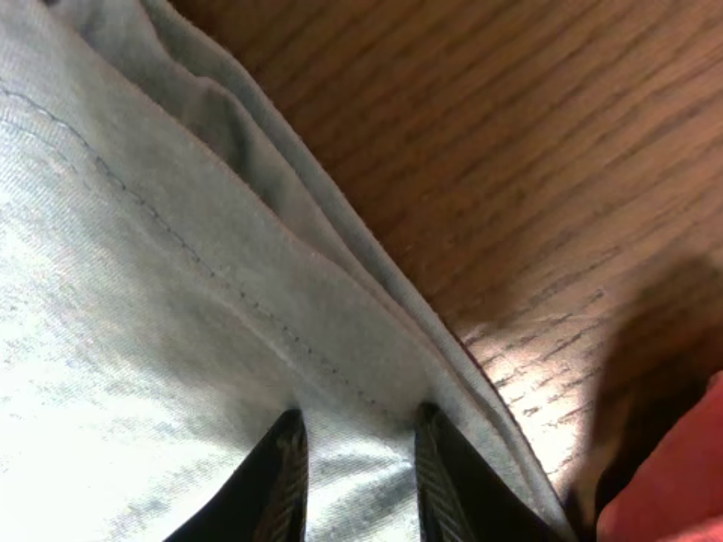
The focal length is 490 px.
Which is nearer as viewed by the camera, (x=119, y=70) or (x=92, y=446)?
(x=119, y=70)

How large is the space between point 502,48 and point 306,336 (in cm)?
5.8

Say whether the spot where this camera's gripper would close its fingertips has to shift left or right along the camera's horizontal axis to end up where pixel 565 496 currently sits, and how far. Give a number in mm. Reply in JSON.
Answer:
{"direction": "right", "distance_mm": 43}

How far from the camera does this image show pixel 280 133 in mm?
82

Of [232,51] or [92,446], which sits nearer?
[232,51]

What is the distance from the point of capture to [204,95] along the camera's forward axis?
8.0 centimetres

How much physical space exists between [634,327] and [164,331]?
0.087 metres

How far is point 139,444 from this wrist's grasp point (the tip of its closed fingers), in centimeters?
4.5

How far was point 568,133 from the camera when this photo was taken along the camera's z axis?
3.10 inches

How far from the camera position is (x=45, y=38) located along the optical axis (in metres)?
0.077

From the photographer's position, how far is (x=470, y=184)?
8.3cm

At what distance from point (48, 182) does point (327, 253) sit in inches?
1.96

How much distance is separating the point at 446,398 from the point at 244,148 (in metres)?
0.058

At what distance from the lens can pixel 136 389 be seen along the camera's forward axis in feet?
0.313

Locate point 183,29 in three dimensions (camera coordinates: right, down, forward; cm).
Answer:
(-2.9, -3.9, 7.8)

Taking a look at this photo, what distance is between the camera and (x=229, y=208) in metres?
0.084

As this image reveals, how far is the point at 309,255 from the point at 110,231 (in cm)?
3.6

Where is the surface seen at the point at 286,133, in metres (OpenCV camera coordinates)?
(-0.012, -0.023, 0.081)

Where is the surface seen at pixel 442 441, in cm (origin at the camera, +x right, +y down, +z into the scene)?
(1.3, 2.7, 7.7)

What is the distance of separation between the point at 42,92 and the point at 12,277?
34mm

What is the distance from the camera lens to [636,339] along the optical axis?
89 mm

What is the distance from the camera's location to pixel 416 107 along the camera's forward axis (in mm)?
79

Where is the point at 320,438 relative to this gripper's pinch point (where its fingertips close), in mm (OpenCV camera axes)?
(-8, -1, 2)
